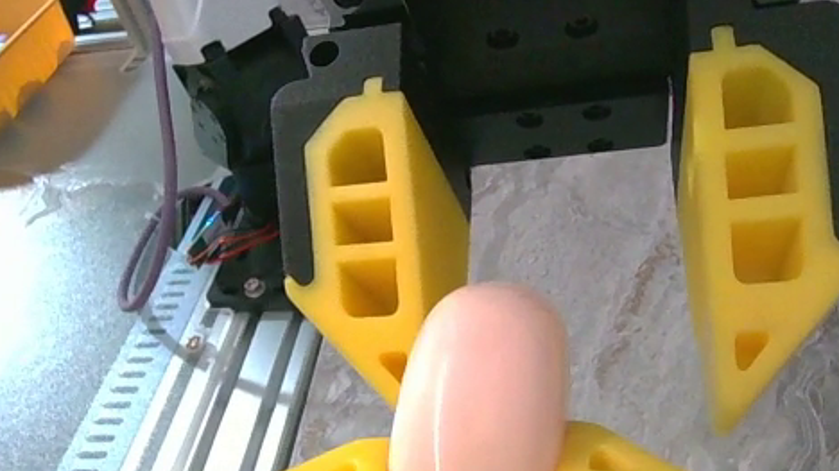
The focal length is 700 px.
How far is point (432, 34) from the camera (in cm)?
14.3
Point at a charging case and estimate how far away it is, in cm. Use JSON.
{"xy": [481, 441], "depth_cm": 7.6}
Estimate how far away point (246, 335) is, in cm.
44.7
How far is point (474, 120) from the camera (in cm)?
15.9
